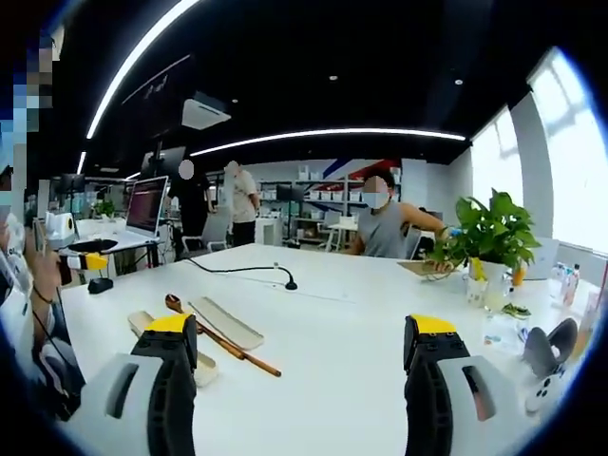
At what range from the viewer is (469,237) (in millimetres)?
486

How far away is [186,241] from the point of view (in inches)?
87.58

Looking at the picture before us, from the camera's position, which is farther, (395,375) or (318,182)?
(318,182)

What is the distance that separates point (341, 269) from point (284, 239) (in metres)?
3.743

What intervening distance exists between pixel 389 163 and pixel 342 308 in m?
4.948

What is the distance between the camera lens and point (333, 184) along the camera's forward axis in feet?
16.396

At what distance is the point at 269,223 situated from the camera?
387.6 cm

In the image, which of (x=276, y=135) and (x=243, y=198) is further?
(x=276, y=135)

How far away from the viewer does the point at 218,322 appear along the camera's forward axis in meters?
0.364

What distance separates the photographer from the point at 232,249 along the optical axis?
107.2 cm

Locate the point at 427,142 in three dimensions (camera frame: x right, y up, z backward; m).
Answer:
(2.944, 2.010, -3.749)

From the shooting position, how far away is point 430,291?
1.811 feet

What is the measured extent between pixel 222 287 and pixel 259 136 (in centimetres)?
401.0

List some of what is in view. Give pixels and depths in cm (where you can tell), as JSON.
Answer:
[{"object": "white table", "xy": [342, 322], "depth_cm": 40.3}, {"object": "potted plant", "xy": [491, 232]}]

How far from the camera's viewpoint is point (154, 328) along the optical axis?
75mm

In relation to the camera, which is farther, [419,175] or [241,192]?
[419,175]

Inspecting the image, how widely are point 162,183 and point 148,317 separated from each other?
1.735ft

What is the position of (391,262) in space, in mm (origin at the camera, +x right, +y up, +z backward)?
(453, -176, -932)
